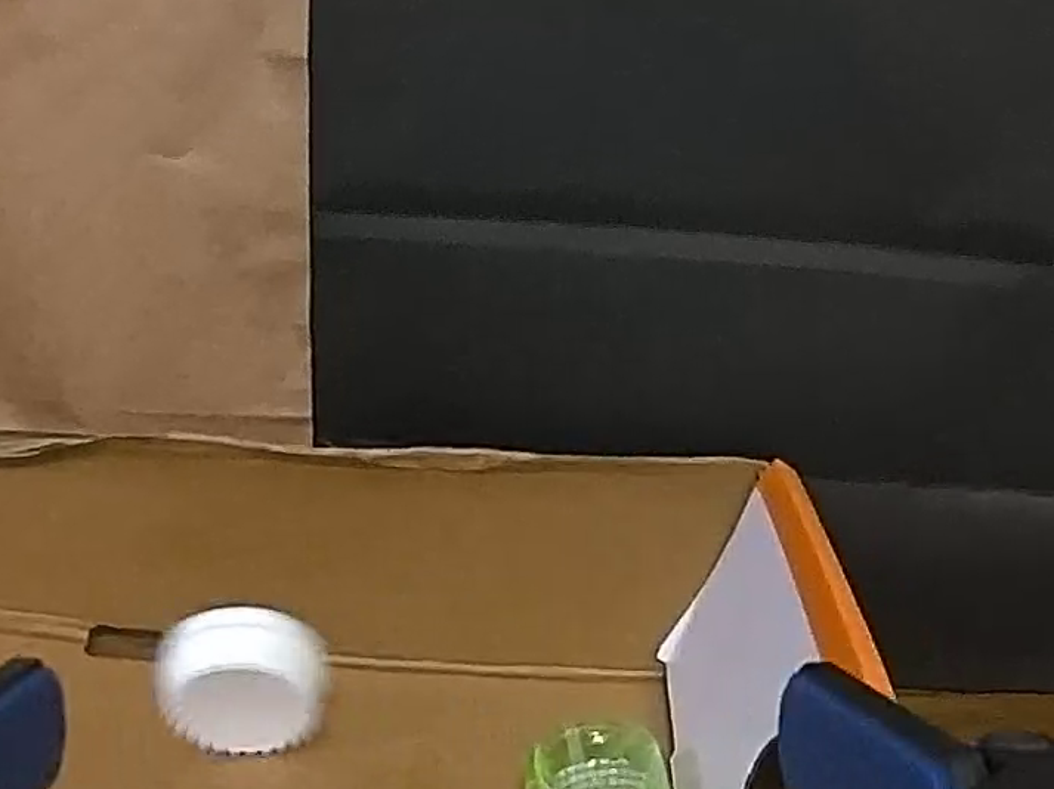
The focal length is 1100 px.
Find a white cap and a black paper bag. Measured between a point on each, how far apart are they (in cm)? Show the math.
White cap: at (238, 674), depth ≈ 26.6 cm
Black paper bag: at (788, 21), depth ≈ 24.2 cm
Offset across the image ≈ 20.8 cm
Depth offset = 26.6 − 24.2 = 2.4 cm
Total distance = √(offset across the image² + depth offset²) = √(20.8² + 2.4²) = 20.9 cm
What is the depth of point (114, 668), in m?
0.305
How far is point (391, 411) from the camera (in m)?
0.297
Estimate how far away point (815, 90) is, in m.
0.247
